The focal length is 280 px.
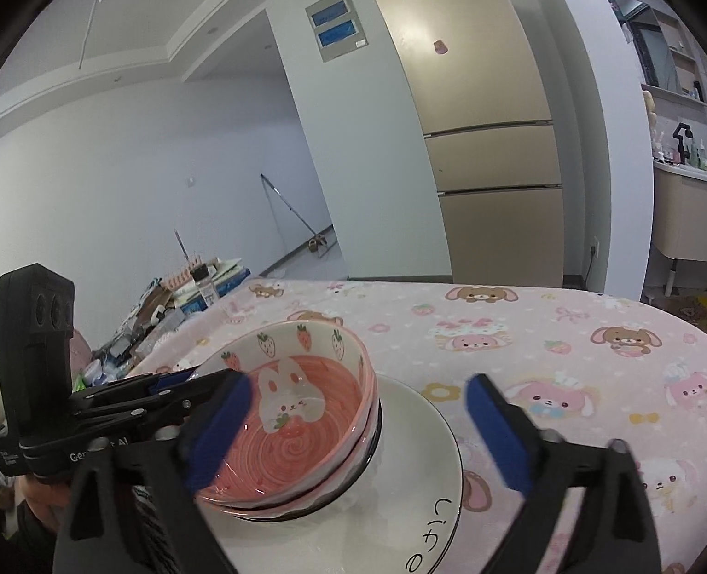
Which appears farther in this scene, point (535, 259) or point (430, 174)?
point (430, 174)

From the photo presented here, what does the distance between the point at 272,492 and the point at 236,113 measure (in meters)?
3.432

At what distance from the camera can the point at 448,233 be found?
3.779 feet

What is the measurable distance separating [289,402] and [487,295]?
0.955 feet

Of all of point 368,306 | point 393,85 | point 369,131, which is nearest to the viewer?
point 368,306

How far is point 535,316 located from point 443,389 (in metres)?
0.153

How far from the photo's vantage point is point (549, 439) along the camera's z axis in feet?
0.197

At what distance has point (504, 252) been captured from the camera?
3.477 feet

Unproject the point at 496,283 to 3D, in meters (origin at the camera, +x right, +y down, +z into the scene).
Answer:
(0.639, -0.019, 1.148)

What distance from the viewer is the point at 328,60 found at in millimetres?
1382

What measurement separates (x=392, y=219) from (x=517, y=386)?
1710 millimetres

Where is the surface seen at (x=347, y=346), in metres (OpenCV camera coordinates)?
(-0.003, 0.032, 0.151)

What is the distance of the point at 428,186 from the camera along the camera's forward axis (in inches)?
62.88

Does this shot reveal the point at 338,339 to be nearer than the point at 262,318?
Yes

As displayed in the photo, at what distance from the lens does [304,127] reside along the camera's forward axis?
1.739 meters

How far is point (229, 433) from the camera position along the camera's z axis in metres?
0.086

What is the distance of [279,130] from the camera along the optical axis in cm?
306.3

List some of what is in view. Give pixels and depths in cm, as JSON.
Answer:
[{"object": "white plate", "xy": [418, 449], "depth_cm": 16.2}]
